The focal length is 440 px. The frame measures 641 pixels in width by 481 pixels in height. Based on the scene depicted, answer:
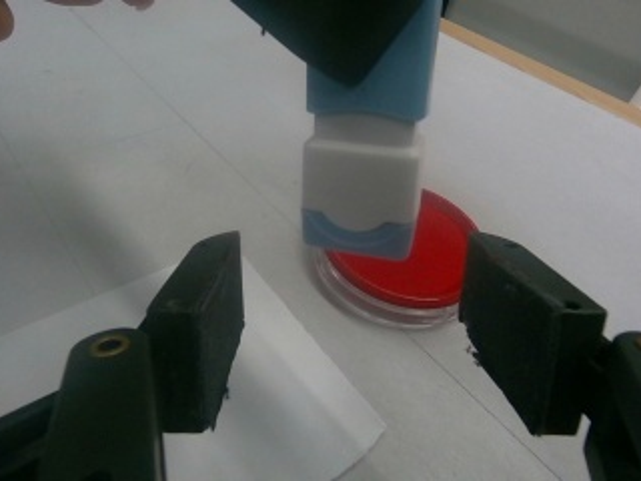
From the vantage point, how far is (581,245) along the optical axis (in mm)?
232

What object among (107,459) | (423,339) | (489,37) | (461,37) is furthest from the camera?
(489,37)

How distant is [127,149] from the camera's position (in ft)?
0.78

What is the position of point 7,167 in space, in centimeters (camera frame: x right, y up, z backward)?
(-15.6, 3.6, -21.3)

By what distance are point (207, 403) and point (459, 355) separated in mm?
126

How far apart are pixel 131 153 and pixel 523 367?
0.723 feet

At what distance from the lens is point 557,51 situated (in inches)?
59.21

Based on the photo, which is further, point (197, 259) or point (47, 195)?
point (47, 195)

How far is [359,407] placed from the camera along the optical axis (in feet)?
0.50

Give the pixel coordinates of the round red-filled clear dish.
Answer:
(405, 263)

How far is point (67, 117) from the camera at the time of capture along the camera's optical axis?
0.25 m

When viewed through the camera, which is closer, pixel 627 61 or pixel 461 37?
pixel 461 37

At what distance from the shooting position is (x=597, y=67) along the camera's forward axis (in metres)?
1.45

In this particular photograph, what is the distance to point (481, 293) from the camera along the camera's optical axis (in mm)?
93

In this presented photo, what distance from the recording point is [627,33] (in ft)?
4.47

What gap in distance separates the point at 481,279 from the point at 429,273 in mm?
93

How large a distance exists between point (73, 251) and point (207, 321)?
14.1 centimetres

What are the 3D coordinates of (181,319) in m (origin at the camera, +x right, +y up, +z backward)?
(-0.022, -0.012, -0.068)
